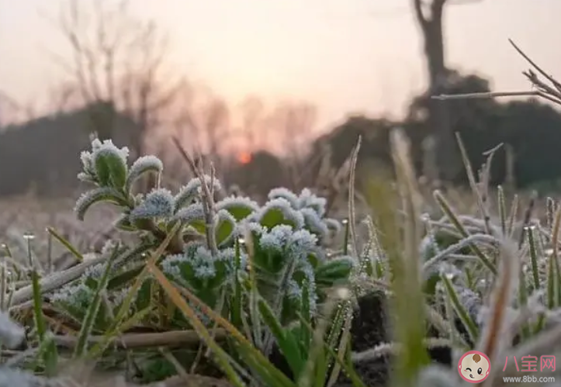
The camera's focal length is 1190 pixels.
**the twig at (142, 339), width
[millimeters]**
~3mm

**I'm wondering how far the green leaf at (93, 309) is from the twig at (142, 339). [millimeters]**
~25mm

